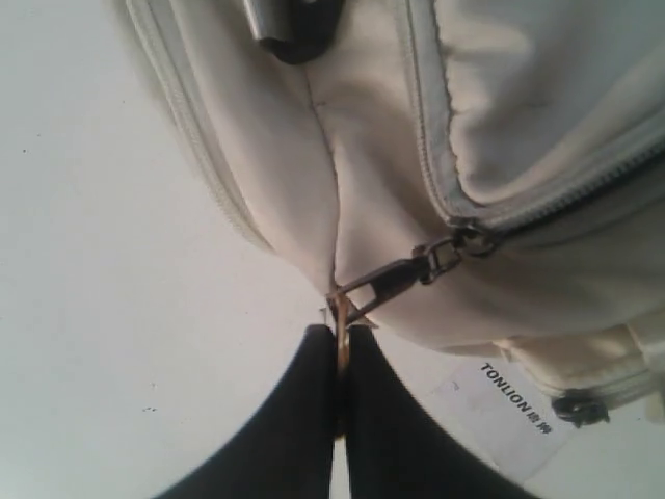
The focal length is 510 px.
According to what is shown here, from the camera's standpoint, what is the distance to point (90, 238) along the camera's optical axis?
0.36 metres

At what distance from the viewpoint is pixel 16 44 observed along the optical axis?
0.39 meters

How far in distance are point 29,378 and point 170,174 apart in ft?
0.57

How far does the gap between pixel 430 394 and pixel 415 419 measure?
24.2cm

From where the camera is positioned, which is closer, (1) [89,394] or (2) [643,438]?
(2) [643,438]

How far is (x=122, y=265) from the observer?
14.00 inches

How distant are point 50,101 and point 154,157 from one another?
0.09 metres

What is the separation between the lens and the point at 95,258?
1.181ft

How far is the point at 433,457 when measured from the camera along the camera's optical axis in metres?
0.07

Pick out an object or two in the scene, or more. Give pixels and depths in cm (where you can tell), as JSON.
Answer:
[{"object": "slider", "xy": [459, 241]}, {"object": "label", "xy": [508, 400], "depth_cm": 29.6}]

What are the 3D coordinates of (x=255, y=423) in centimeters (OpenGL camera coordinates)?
(-1.1, -3.0, -7.7)

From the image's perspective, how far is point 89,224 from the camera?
14.29 inches

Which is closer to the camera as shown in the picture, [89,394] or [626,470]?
[626,470]

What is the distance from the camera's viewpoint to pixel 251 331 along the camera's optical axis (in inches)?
13.13

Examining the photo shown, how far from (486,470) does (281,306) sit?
272mm

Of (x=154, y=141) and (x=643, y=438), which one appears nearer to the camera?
(x=643, y=438)

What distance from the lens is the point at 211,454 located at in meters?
0.33

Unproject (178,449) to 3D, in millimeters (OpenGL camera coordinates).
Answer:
(-98, -144, -333)
